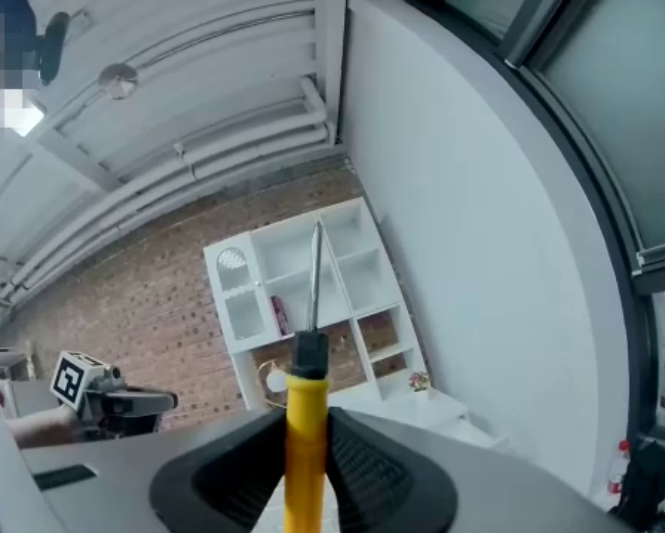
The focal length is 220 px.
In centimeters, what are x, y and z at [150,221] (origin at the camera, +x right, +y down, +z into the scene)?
(-160.0, -45.0, 163.9)

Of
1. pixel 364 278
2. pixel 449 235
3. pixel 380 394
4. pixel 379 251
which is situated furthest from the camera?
pixel 364 278

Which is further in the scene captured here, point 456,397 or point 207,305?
point 207,305

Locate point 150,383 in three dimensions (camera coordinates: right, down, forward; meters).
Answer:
(-1.416, 0.877, 1.260)

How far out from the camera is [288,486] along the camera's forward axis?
0.244 ft

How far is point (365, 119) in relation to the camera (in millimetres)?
1358

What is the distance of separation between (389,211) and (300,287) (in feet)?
2.57

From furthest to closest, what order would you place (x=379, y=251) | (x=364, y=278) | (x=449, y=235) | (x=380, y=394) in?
1. (x=364, y=278)
2. (x=379, y=251)
3. (x=380, y=394)
4. (x=449, y=235)

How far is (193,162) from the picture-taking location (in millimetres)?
1315

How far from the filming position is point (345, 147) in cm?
189.8

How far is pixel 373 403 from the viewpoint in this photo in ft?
3.63

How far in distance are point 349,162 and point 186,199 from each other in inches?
55.92

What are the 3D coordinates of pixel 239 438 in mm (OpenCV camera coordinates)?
(-34, 63, 64)

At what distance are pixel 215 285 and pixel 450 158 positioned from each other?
4.302ft

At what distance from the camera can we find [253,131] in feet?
4.38

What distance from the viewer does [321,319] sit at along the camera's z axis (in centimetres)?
140.6

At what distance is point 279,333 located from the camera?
115.9 cm

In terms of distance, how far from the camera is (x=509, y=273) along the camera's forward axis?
67.1cm

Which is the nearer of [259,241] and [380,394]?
[380,394]

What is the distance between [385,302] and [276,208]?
1090mm

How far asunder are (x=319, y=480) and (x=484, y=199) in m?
0.90

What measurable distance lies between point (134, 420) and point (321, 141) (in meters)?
1.93

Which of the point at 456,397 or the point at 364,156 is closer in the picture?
the point at 456,397
